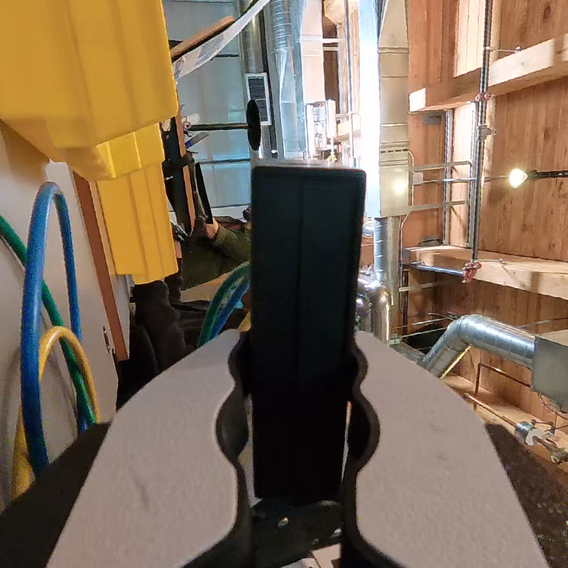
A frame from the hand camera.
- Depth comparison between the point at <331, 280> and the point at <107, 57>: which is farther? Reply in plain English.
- The point at <107, 57> is deeper.
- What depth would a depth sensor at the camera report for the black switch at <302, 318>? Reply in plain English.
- The black switch at <302, 318> sits about 115 millimeters away.
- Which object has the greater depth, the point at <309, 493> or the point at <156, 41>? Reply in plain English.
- Farther: the point at <156, 41>
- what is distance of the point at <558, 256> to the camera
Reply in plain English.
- Somewhere near 3389 millimeters.
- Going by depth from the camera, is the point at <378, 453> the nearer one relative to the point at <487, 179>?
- yep
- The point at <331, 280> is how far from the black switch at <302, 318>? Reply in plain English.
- That's roughly 11 millimeters.
